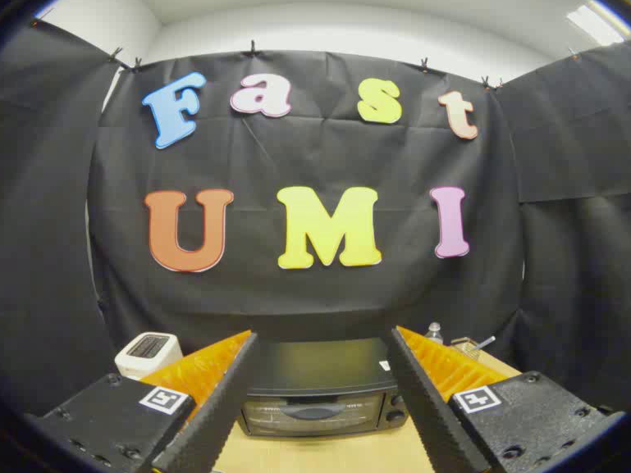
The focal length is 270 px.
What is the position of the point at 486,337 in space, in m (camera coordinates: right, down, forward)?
(0.734, 0.505, 0.916)

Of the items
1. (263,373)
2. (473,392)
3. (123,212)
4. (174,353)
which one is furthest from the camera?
(123,212)

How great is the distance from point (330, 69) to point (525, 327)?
1567mm

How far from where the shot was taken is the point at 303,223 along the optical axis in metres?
0.860

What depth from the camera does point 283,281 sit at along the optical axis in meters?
0.822

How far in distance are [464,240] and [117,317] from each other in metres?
1.340

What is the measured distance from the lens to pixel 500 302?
0.928 m

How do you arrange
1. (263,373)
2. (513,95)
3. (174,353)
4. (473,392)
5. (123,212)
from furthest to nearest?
(513,95) > (123,212) > (174,353) > (263,373) > (473,392)

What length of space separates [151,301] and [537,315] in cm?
152.4

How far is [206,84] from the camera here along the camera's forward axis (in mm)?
832

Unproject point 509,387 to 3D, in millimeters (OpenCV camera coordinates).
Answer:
(66, 60, 59)

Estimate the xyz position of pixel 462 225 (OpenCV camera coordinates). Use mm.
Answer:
(561, -51, 922)

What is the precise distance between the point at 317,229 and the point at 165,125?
0.723 metres

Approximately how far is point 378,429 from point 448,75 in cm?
157.9

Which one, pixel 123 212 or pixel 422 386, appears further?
pixel 123 212

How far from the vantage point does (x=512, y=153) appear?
3.215ft

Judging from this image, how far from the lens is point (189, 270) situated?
779 mm

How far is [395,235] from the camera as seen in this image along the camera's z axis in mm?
895

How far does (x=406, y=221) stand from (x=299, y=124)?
55.3cm

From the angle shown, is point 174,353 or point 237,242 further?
point 237,242

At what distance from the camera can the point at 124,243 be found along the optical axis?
73.9cm

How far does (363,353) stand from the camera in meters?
0.506
